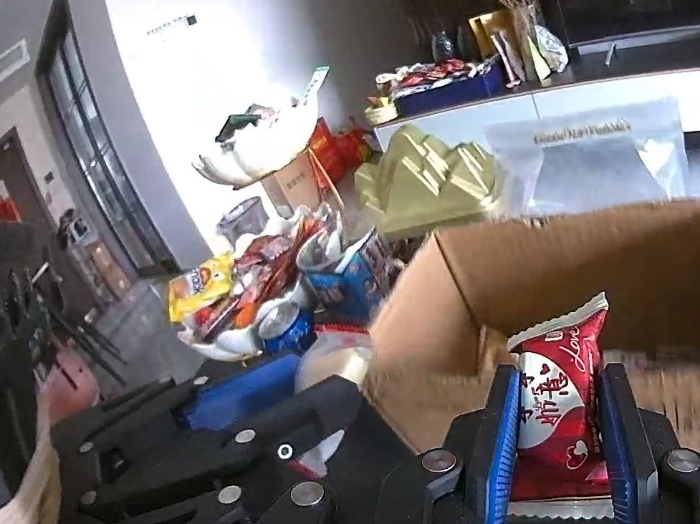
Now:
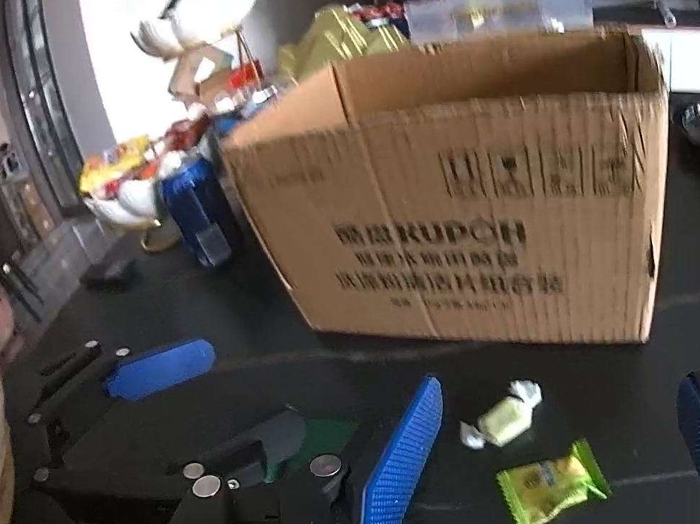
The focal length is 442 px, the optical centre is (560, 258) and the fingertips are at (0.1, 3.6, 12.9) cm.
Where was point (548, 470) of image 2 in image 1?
out of view
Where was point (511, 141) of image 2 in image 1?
[651, 402]
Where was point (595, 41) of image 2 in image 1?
out of view
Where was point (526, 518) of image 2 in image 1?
out of view
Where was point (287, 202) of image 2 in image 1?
[429, 421]
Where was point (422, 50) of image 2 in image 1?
[528, 224]
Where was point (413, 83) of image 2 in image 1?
[525, 255]
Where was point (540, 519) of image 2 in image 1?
out of view
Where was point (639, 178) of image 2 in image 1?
out of view
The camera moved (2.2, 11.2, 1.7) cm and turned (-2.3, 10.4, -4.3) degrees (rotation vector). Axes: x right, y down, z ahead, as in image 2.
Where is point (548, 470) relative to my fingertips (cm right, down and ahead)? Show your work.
Same point in image 1: out of view, so can't triangulate
Estimated depth ≈ 19.1 cm
Right of the camera ≈ -0.6 cm
Down from the camera ≈ 10.0 cm
Offset = (right, down, depth) - fingertips = (-0.6, 10.0, 19.1) - (0.1, 3.6, 12.9) = (-0.7, 6.4, 6.2) cm
Would the fingertips close on that exact spot? no
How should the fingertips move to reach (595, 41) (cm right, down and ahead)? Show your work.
Same point in image 1: out of view, so can't triangulate
Estimated depth ≈ 27.9 cm
Right of the camera ≈ 2.4 cm
Down from the camera ≈ -15.0 cm
Offset = (right, down, depth) - fingertips = (2.4, -15.0, 27.9) - (0.1, 3.6, 12.9) = (2.3, -18.6, 15.0) cm
Would the fingertips close on that exact spot? no
